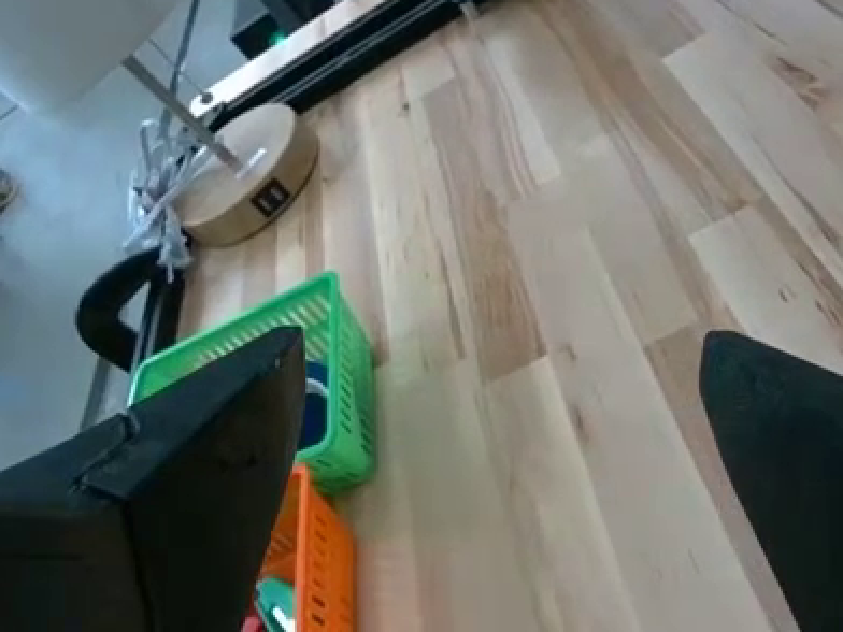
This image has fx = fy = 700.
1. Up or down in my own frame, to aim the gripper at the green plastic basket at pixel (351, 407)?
down
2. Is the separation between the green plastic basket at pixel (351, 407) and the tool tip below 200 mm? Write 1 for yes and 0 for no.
0
